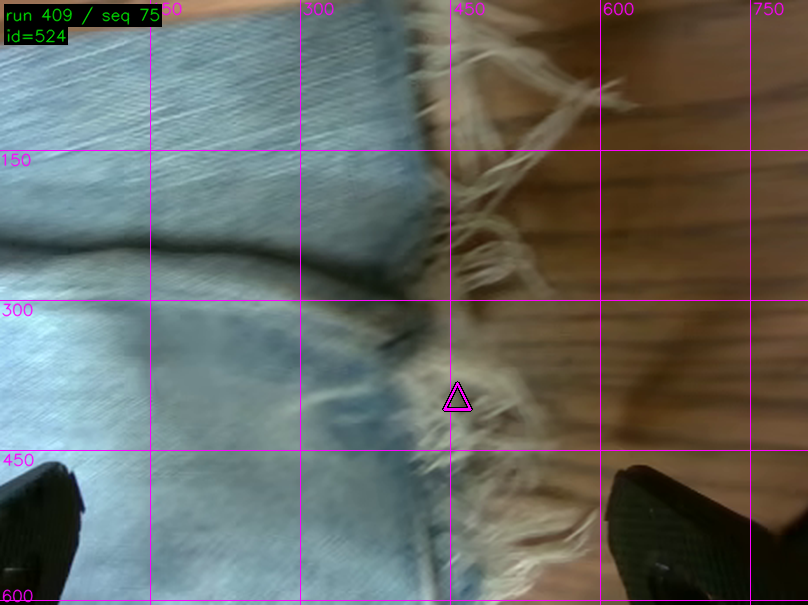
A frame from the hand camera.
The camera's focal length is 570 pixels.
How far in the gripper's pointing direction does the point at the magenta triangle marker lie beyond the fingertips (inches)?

0.7 inches

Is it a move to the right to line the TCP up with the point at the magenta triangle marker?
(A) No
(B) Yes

(B) Yes

